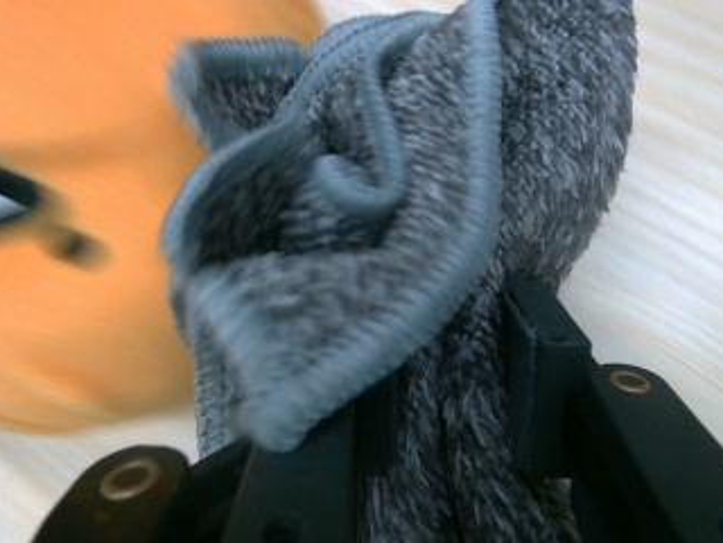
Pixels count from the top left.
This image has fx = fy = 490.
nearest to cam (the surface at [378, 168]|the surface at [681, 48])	The surface at [378, 168]
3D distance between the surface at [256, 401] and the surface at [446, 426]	3.4 cm
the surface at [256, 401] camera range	6.4 cm
